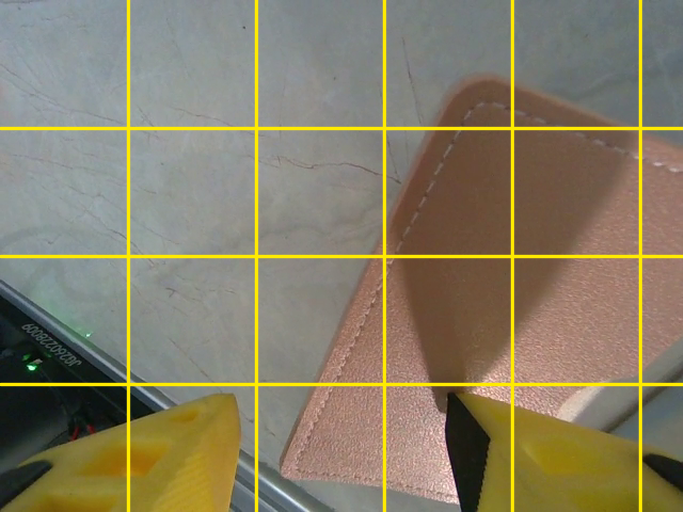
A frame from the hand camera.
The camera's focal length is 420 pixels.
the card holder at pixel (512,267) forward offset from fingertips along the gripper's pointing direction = 2.0 cm.
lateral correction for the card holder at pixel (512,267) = Right.
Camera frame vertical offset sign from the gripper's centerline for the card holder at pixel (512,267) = Up.
